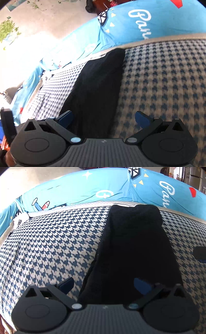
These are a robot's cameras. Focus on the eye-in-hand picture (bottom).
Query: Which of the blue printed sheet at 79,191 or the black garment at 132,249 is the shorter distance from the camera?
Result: The black garment
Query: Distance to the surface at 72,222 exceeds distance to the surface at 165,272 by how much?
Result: 135 mm
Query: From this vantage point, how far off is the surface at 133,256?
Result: 196 mm
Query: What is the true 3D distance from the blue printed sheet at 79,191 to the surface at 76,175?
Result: 85 mm
